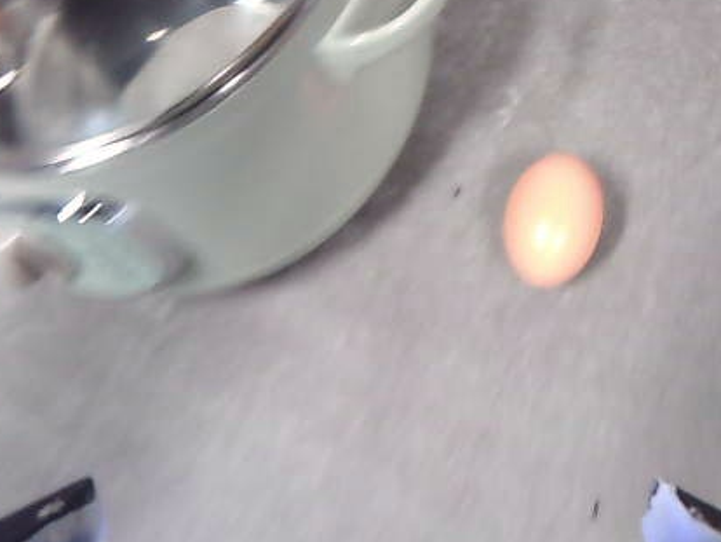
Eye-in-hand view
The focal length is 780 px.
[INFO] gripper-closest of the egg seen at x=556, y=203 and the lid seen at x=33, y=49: The egg
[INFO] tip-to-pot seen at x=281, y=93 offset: Left by 3.5 centimetres; up by 5.5 centimetres; forward by 18.6 centimetres
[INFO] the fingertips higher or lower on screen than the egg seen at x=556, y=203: Lower
